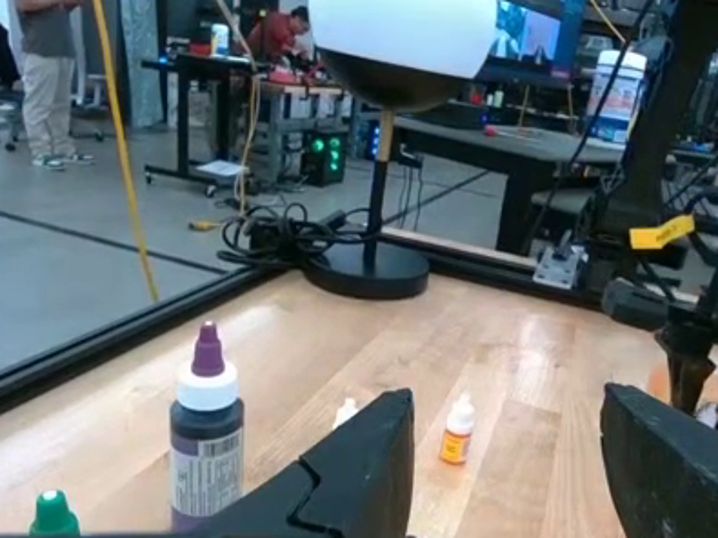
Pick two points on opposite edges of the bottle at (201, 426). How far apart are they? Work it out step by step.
True size ≈ 3.2 cm
Endpoints: (171, 426), (242, 426)
Size in pixels = 242 - 171 = 71 px
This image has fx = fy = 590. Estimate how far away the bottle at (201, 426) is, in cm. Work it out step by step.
Distance = focal length · true size / size in pixels = 590 · 3.2 / 71 = 26.6 cm
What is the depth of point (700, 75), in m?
0.577
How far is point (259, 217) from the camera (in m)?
0.712
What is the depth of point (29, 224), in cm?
330.1
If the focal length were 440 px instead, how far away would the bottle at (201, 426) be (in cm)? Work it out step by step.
Distance = focal length · true size / size in pixels = 440 · 3.2 / 71 = 19.8 cm
